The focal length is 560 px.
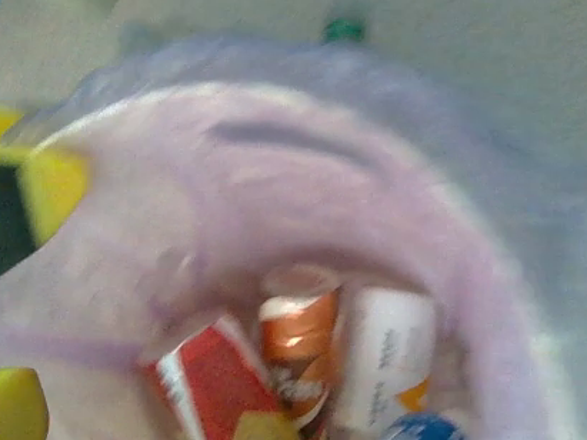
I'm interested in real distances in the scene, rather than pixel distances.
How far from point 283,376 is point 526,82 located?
13.05 inches

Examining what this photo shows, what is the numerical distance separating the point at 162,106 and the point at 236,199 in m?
0.109

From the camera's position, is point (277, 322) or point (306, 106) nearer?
point (306, 106)

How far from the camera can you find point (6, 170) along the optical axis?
212mm

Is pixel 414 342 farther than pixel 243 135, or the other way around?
pixel 414 342

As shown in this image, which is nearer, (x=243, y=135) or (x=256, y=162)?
(x=243, y=135)

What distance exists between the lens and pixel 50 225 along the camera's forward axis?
0.231 m

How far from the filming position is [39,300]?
29.6 cm

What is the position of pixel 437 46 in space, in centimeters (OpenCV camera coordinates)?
(13.8, -16.6, 52.1)

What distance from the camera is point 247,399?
357 millimetres

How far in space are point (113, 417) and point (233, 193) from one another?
0.163 m

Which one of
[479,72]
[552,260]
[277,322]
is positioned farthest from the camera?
[479,72]

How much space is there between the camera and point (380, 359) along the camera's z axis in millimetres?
394

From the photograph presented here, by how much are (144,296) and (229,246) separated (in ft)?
0.206

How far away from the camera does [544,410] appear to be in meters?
0.157

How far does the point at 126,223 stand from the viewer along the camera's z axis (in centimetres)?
30.7

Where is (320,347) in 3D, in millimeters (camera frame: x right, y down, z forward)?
(18, 85, 377)

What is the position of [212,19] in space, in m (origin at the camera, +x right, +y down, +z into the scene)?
(-0.090, -0.221, 0.606)

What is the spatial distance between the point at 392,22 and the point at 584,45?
0.585 ft

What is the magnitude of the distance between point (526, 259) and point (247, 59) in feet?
0.386

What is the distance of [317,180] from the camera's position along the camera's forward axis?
289 millimetres

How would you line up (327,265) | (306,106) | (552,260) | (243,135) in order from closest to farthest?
1. (552,260)
2. (306,106)
3. (243,135)
4. (327,265)

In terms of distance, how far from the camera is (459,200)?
0.575 ft
